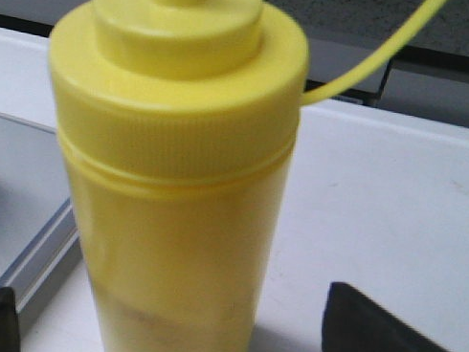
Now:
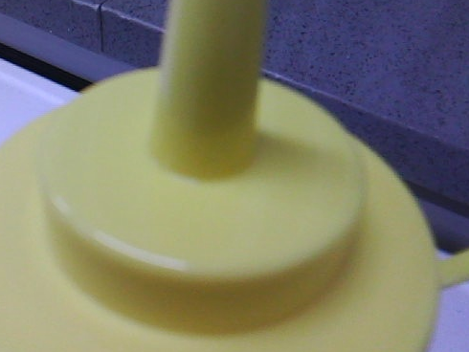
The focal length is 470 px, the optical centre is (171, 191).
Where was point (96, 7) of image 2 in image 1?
out of view
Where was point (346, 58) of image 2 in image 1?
out of view
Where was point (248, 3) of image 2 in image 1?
out of view
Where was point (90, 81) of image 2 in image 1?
hidden
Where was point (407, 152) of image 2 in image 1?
hidden
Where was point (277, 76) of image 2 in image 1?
out of view
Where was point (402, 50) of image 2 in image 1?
out of view
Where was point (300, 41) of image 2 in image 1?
out of view
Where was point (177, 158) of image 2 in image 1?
out of view
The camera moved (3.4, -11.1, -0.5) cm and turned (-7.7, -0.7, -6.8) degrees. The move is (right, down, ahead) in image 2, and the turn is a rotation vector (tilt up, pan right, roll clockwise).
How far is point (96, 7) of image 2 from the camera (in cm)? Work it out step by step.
Same point in image 1: out of view, so can't triangulate
Estimated depth ≈ 34.1 cm
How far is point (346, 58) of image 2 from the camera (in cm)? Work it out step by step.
Same point in image 1: out of view, so can't triangulate
Estimated depth ≈ 32.6 cm
